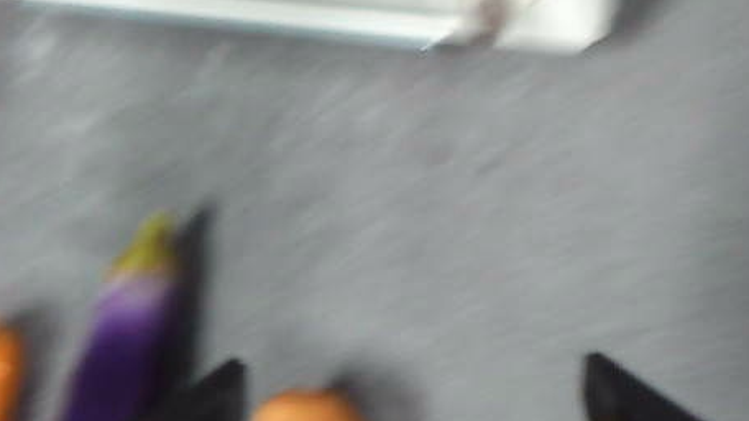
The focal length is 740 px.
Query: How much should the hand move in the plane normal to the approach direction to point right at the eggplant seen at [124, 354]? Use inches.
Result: 5 in left / 5 in down.
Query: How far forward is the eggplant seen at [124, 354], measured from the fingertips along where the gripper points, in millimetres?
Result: Roughly 186 mm.
